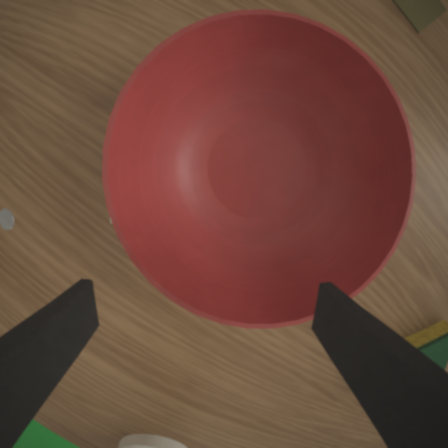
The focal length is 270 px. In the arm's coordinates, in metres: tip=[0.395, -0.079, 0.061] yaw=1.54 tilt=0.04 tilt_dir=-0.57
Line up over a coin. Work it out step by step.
Coin: at (7, 218)
Going straight down, the gripper lands at: (208, 261)
Offset right in the picture ≈ -0.165 m
Offset up in the picture ≈ 0.019 m
Picture right, in the arm's axes = (cos(yaw), sin(yaw)) = (cos(1.54), sin(1.54)) = (0.031, 1.000)
Picture up, in the arm's axes = (-sin(yaw), cos(yaw)) = (-1.000, 0.031)
Move = offset right × picture right + offset up × picture up = -0.165 × (0.031, 1.000) + 0.019 × (-1.000, 0.031) = (-0.024, -0.164) m
Goal = tip + move = (0.395, -0.079) + (-0.024, -0.164) = (0.371, -0.243) m
Length of the move = √((-0.024)² + (-0.164)²) = 0.166 m
Already lined up (within 0.02 m)? 0.166 ≥ 0.02, so no
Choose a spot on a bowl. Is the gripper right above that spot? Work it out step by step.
Bowl: at (258, 167)
Going straight down, the gripper lands at: (208, 261)
Offset right in the picture ≈ 0.030 m
Offset up in the picture ≈ 0.054 m
Picture right, in the arm's axes = (cos(yaw), sin(yaw)) = (cos(1.54), sin(1.54)) = (0.031, 1.000)
Picture up, in the arm's axes = (-sin(yaw), cos(yaw)) = (-1.000, 0.031)
Move = offset right × picture right + offset up × picture up = 0.030 × (0.031, 1.000) + 0.054 × (-1.000, 0.031) = (-0.053, 0.032) m
Goal = tip + move = (0.395, -0.079) + (-0.053, 0.032) = (0.342, -0.047) m
Length of the move = √((-0.053)² + 0.032²) = 0.062 m
Lined up (within 0.02 m)? 0.062 ≥ 0.02, so no
